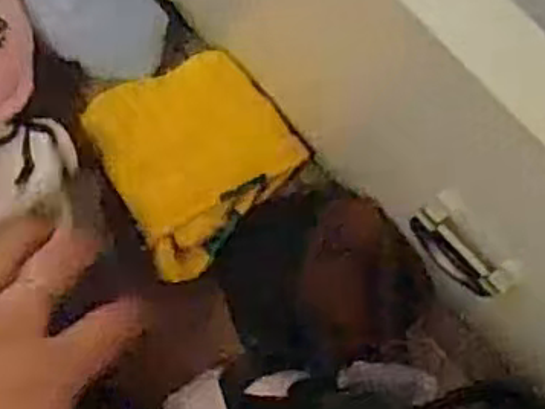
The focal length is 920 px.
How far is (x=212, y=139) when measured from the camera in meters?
0.382

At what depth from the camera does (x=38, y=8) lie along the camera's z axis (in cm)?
38.2

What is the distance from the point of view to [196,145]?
38.1 cm

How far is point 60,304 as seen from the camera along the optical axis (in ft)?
1.016

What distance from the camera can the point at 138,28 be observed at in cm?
38.5

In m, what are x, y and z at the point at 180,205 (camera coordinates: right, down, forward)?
(-0.038, 0.000, 0.379)

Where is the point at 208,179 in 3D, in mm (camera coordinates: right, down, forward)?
(-27, -10, 381)

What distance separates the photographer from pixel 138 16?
384mm

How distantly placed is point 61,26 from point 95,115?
0.040 meters

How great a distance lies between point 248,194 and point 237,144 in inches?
0.86

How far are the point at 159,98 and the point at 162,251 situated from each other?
6.3cm

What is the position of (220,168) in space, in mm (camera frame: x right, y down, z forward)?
(-22, -15, 383)

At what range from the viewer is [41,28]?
384 millimetres

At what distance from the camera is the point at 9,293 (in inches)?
11.68

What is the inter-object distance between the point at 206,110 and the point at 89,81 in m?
0.055

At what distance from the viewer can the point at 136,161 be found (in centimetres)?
37.4
